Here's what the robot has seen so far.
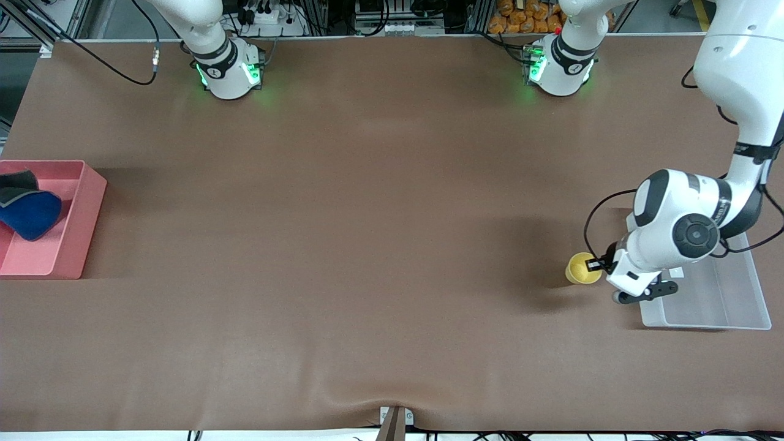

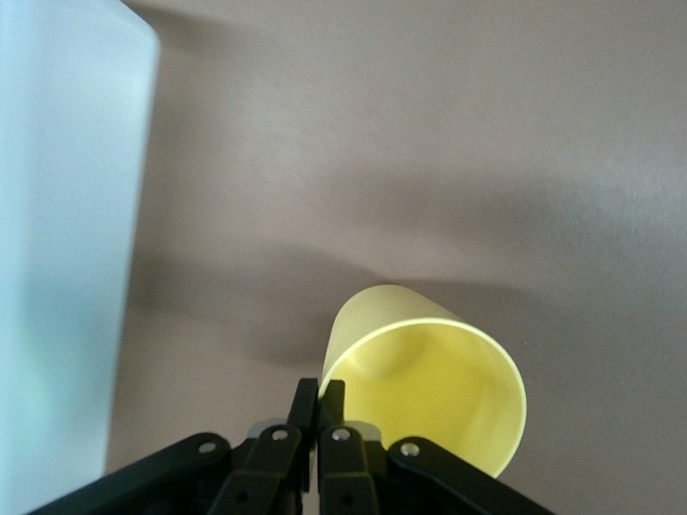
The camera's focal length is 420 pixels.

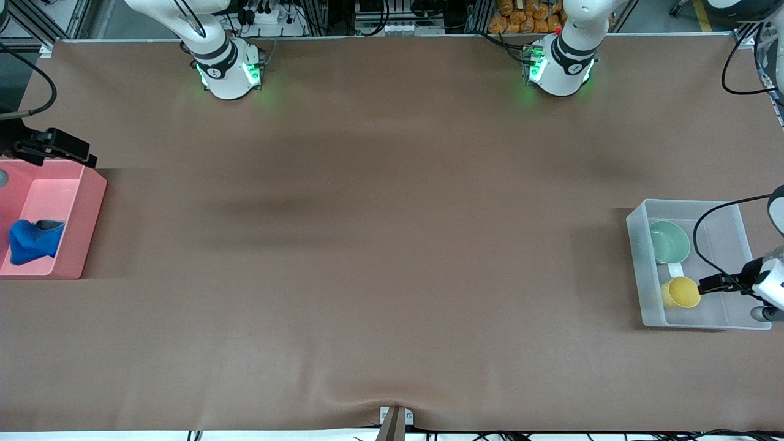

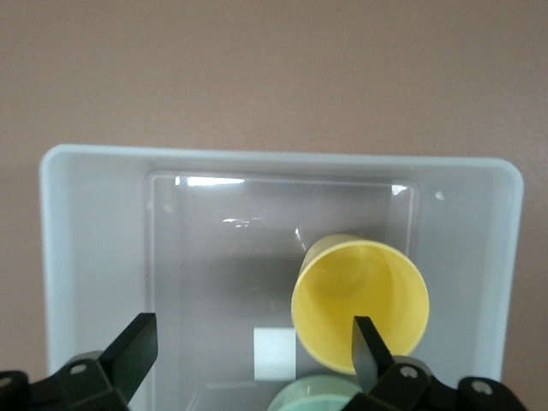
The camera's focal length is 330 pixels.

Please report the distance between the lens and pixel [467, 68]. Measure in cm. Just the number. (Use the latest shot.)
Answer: 25.6
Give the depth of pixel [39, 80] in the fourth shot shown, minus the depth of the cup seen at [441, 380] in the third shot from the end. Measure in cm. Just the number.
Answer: 6.1
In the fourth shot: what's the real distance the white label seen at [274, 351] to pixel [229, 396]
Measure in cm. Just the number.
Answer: 5.8
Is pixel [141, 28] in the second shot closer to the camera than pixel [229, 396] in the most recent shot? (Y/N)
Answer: Y.
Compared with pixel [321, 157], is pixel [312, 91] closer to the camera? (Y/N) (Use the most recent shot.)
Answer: N.
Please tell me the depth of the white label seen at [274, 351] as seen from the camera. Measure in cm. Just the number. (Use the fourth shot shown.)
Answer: 28.3
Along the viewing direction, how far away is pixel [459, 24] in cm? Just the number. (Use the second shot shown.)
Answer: 20.7
